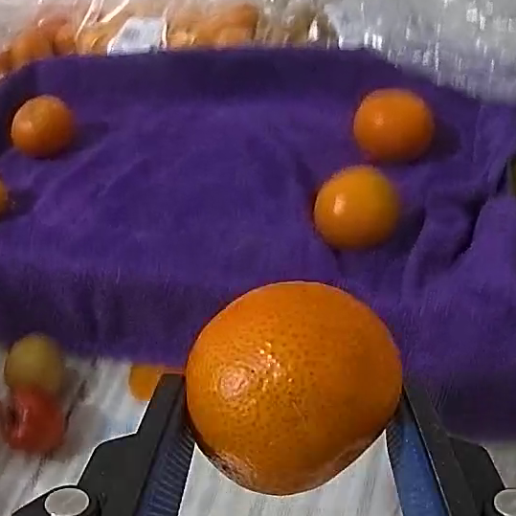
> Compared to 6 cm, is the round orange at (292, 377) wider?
Nope.
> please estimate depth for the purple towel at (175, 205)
The purple towel at (175, 205) appears at a camera distance of 28.7 cm.
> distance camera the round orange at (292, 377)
Measured from the camera, the round orange at (292, 377) is 9.8 cm away.
